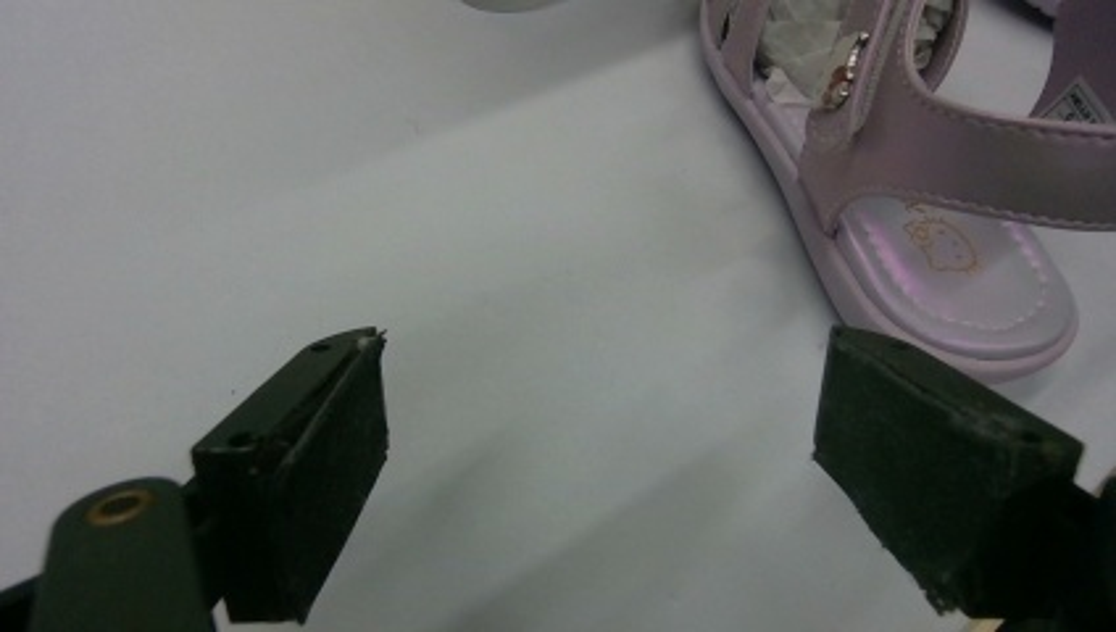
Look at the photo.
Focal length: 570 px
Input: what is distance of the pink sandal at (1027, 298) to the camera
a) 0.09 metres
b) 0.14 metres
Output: b
